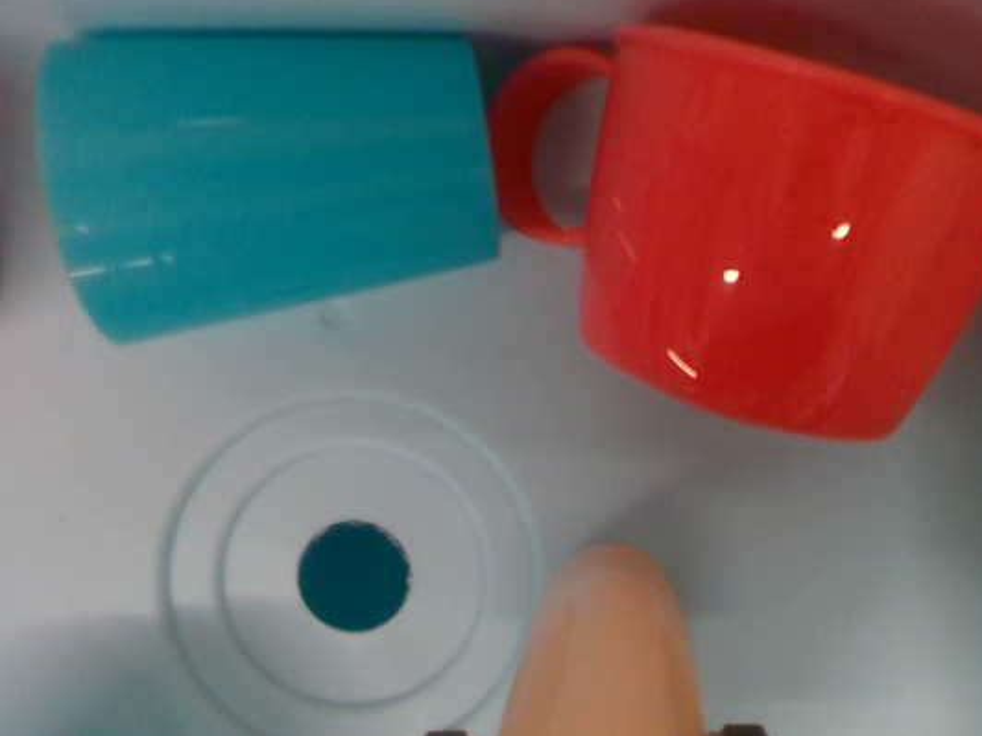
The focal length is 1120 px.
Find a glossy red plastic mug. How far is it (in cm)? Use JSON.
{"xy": [798, 235], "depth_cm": 13.0}
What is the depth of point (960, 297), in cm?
13.8
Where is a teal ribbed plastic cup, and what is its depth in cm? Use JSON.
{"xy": [231, 176], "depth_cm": 14.2}
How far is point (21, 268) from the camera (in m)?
0.174
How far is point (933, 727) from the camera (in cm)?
18.4
